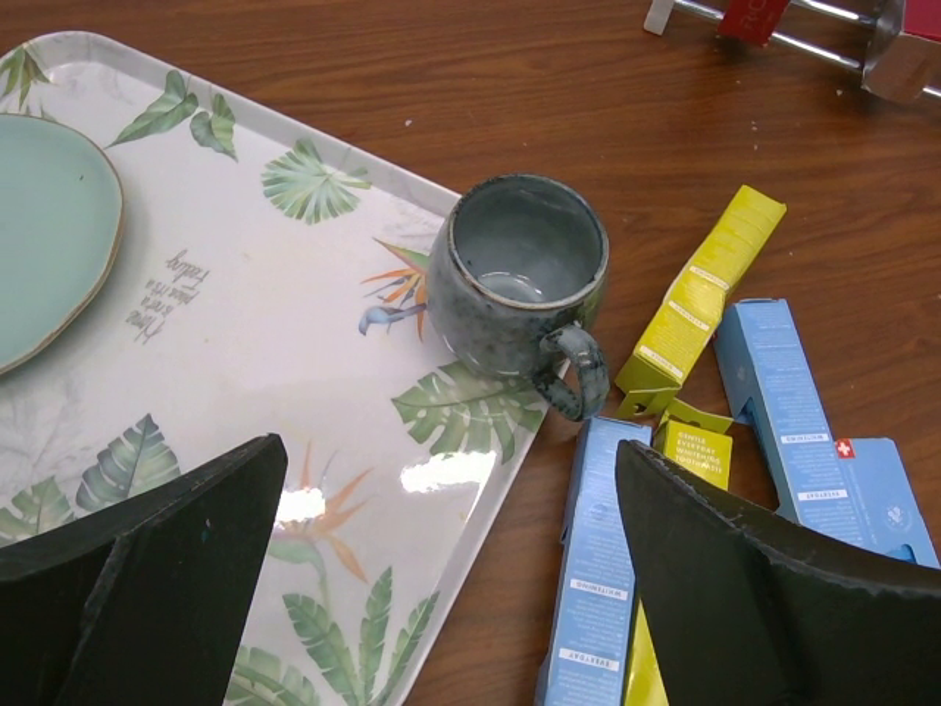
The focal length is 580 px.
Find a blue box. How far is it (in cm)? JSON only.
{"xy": [582, 672], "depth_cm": 25.1}
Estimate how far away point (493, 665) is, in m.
0.282
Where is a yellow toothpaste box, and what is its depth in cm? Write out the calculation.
Position in the image: (674, 339)
Endpoints: (667, 290), (719, 321)
Size in pixels = sqrt((719 - 667)**2 + (321 - 290)**2) = 61 px
True size ~ 3.4 cm
Distance = focal length * true size / size in pixels = 580 * 3.4 / 61 = 32.3 cm
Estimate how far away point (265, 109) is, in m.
0.398
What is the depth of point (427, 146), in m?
0.417
